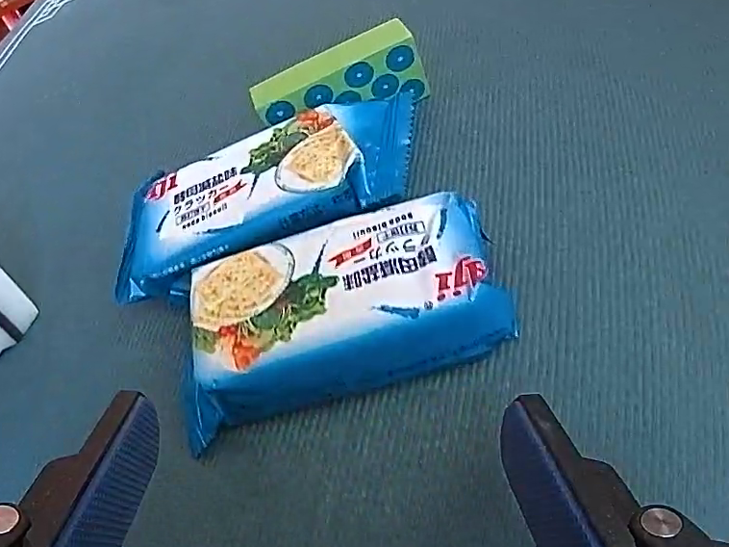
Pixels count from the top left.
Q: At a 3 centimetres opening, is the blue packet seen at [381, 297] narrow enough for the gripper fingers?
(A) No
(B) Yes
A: A
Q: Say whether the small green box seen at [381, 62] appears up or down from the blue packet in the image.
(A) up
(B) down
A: A
